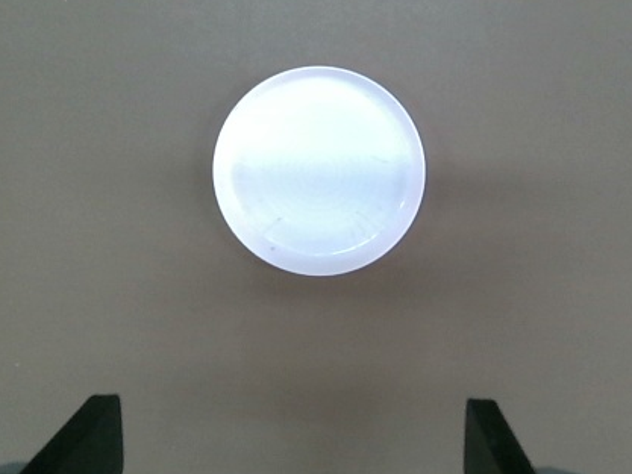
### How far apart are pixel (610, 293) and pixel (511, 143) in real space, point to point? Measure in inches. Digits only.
6.8

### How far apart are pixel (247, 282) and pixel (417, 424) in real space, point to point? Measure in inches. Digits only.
8.5

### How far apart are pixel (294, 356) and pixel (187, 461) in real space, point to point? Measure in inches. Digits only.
6.1

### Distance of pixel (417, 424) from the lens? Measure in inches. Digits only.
22.8

